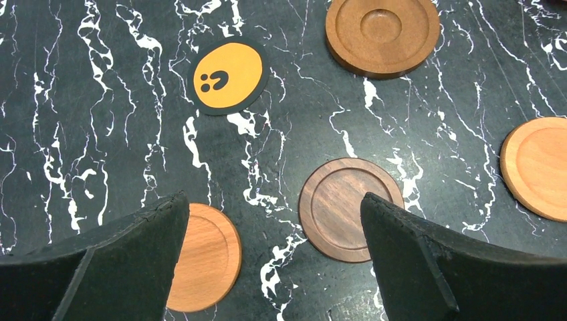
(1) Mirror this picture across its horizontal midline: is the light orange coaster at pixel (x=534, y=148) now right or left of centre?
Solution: right
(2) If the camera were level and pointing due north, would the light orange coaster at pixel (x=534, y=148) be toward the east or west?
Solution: east
